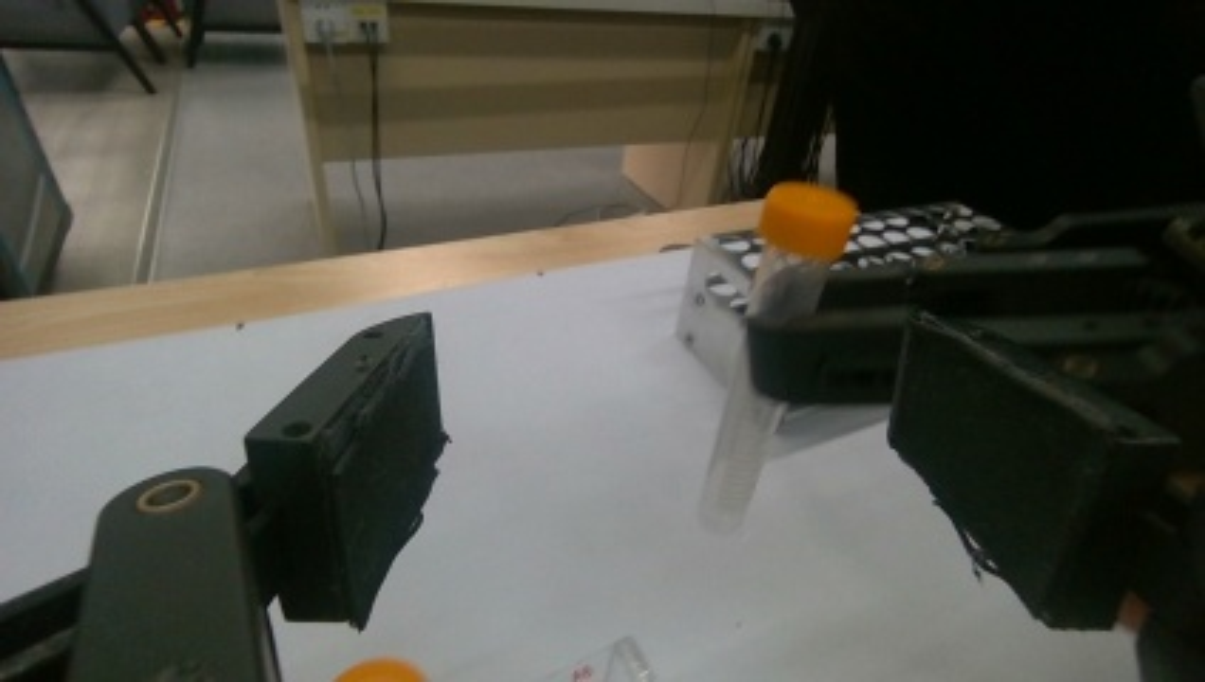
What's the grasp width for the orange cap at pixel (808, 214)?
2.0 centimetres.
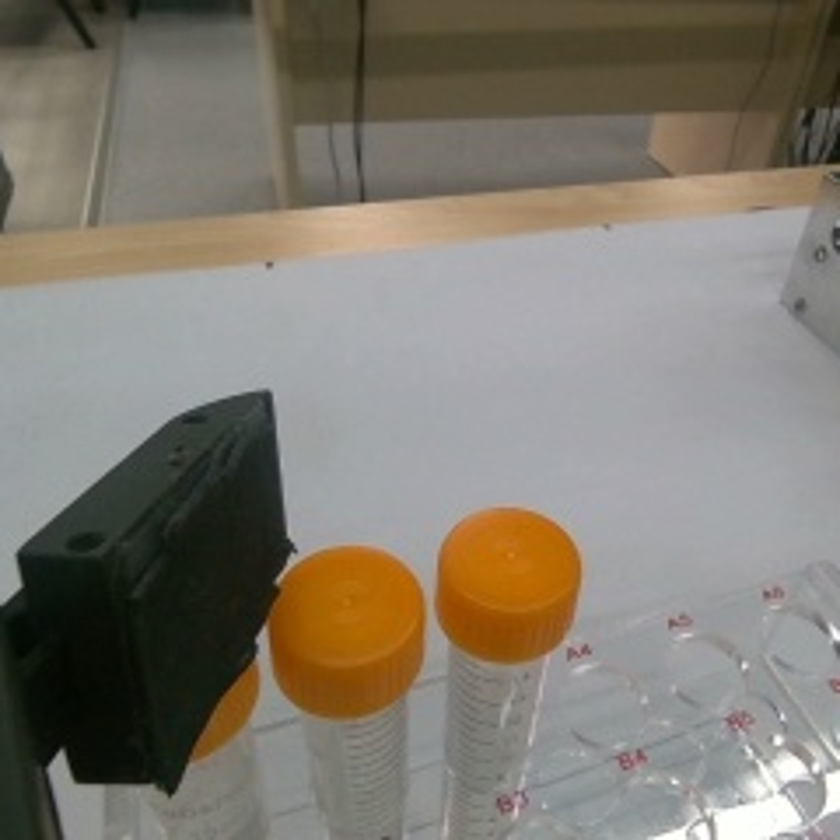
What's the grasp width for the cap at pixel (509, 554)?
2.0 centimetres.
